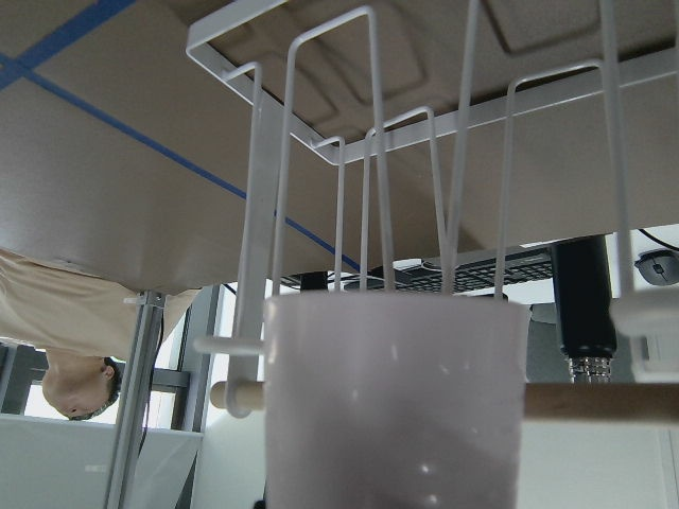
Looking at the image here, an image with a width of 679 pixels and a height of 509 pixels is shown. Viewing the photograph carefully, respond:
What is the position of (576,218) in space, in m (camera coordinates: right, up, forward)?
(0.207, 0.030, 0.431)

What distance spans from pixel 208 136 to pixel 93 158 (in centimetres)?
10.7

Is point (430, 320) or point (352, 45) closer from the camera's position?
point (430, 320)

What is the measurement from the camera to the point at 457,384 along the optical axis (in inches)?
4.26

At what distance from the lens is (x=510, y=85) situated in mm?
254

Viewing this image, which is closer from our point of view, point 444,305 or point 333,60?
point 444,305

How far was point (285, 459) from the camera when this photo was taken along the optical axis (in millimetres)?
118

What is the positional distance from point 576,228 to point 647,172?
10.7 centimetres

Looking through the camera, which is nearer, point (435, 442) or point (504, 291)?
point (435, 442)

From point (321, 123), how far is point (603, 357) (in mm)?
510

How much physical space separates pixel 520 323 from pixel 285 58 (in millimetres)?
197

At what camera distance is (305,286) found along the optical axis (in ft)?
2.403

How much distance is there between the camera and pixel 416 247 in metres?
0.522

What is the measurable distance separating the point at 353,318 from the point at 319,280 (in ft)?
1.960

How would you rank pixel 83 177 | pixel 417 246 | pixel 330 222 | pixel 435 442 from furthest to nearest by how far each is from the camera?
pixel 417 246 > pixel 330 222 > pixel 83 177 > pixel 435 442

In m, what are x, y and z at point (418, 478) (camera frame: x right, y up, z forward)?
(0.017, -0.049, 0.106)

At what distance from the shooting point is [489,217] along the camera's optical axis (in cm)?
43.9

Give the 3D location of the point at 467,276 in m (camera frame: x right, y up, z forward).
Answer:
(0.234, -0.043, 0.908)

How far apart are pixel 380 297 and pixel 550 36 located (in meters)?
0.191

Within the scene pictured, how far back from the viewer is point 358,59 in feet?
0.839

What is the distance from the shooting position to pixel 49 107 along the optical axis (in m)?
0.314

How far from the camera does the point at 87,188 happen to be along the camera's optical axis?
429mm

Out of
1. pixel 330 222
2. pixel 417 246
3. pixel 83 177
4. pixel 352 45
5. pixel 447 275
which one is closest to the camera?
pixel 447 275
